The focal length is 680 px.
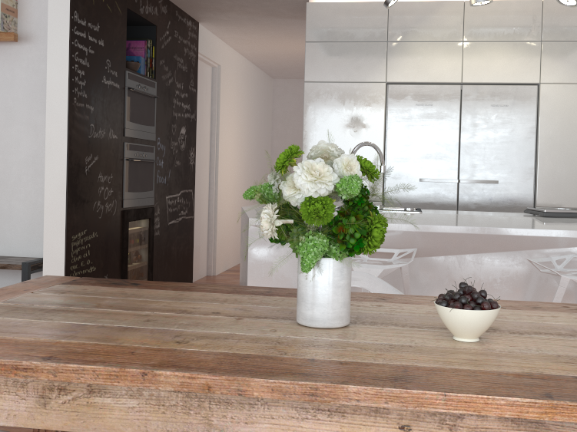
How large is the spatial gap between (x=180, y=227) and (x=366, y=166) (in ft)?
15.1

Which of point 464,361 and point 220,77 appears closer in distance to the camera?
point 464,361

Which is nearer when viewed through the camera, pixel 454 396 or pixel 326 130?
pixel 454 396

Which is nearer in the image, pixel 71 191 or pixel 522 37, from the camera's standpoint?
pixel 71 191

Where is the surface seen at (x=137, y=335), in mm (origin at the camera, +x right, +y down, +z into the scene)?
(-329, 260, 1500)

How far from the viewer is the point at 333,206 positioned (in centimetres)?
157

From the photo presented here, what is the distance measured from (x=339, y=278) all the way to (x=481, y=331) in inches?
13.3

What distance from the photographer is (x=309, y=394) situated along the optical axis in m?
1.19

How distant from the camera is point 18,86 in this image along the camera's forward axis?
463 cm

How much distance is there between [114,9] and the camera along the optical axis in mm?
4535

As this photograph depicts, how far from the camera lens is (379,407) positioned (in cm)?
117

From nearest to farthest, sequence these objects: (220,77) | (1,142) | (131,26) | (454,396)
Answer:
(454,396), (1,142), (131,26), (220,77)

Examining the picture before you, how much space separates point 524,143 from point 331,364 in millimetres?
4158

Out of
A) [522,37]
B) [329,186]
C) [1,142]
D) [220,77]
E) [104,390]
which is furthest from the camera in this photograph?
[220,77]

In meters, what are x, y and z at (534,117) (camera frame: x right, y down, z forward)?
(1.82, -0.74, 5.00)

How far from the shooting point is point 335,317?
161 cm

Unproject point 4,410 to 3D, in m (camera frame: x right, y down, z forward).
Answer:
(-0.55, 0.38, 1.35)

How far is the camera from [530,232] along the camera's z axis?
3205 mm

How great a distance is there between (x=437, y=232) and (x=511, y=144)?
209 centimetres

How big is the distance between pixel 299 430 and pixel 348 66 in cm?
427

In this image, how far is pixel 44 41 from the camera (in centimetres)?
458

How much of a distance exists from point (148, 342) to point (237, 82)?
22.1ft

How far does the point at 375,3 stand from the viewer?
16.9ft
